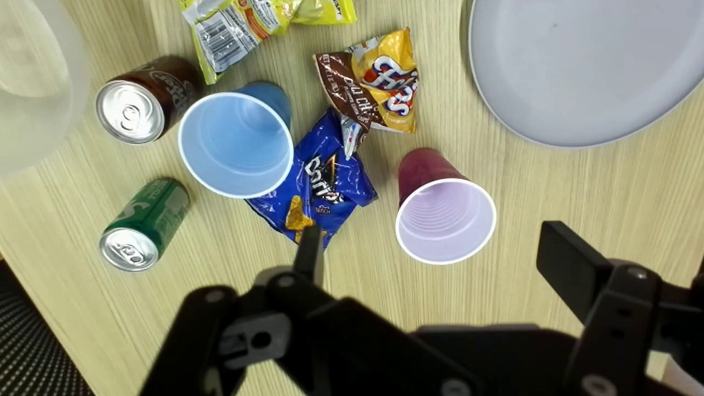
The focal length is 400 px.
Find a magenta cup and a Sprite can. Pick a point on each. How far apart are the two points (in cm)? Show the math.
Magenta cup: at (446, 219), depth: about 43.6 cm
Sprite can: at (140, 231), depth: about 37.8 cm
Gap in the image plane: about 30.0 cm
Depth gap = 43.6 - 37.8 = 5.8 cm
Total distance = sqrt(gap in the image plane^2 + depth gap^2) = sqrt(30.0^2 + 5.8^2) = 30.6 cm
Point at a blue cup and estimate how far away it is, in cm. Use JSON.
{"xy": [235, 142], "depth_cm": 38.7}
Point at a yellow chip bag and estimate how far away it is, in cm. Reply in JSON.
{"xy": [233, 23], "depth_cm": 34.7}
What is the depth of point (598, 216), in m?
0.509
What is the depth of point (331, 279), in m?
0.547
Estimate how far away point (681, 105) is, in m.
0.444
